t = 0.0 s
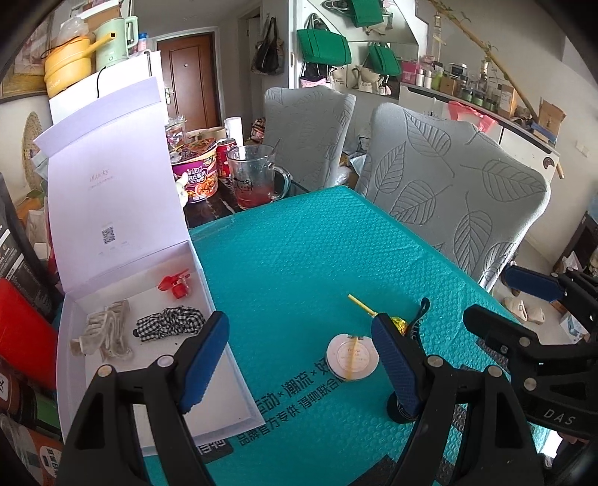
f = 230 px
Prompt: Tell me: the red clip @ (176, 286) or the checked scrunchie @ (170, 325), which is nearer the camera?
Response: checked scrunchie

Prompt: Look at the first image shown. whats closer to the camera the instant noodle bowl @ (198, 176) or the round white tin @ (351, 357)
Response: round white tin

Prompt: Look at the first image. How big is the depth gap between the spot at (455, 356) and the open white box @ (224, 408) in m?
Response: 0.027

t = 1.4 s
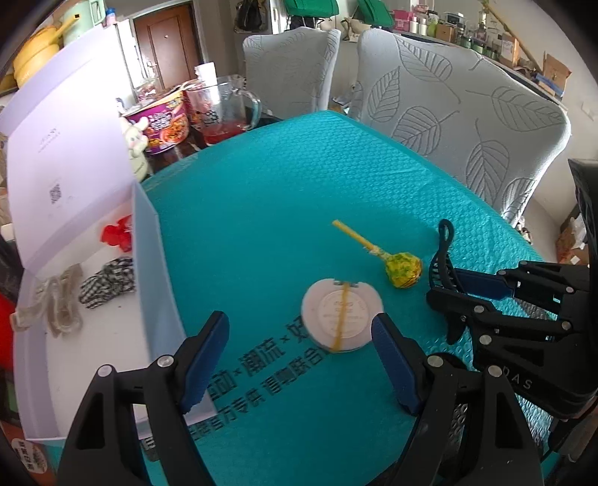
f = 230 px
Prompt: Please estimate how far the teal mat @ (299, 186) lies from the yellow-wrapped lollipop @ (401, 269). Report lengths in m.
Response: 0.133

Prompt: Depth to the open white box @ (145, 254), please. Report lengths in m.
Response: 0.145

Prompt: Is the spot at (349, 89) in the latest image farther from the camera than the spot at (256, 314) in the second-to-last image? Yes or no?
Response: yes

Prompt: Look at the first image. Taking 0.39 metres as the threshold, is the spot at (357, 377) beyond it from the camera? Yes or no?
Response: no

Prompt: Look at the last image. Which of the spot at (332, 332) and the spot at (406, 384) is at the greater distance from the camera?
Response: spot at (332, 332)

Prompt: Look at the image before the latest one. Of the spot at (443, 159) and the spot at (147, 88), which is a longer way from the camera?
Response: spot at (443, 159)

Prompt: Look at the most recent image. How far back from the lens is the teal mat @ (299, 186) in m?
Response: 0.228

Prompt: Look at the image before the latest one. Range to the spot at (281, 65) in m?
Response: 1.460

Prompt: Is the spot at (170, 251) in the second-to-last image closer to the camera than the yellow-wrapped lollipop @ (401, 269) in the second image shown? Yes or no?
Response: no

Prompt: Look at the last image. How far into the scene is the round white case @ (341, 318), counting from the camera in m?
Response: 0.139

